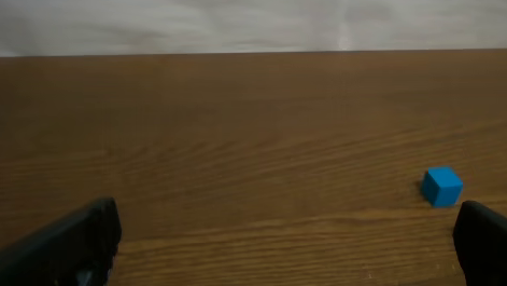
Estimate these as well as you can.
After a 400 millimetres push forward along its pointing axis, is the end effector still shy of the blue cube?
No.
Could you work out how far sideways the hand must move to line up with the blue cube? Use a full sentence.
The side-to-side move that centers the gripper on the blue cube is 141 millimetres right.
